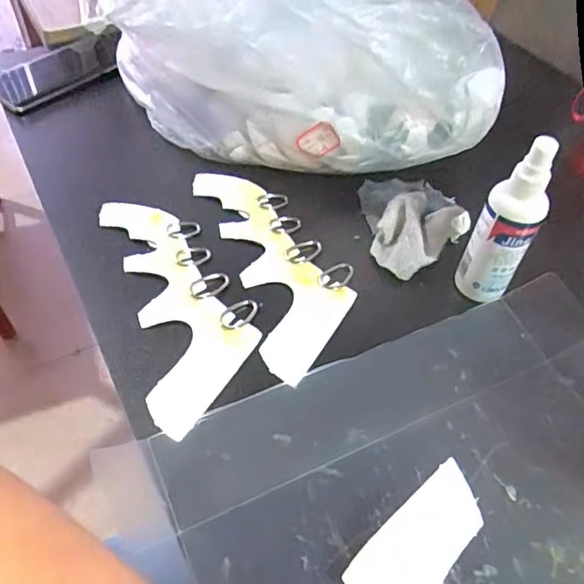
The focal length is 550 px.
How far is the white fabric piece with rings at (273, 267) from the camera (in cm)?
43.7
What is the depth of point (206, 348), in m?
0.401
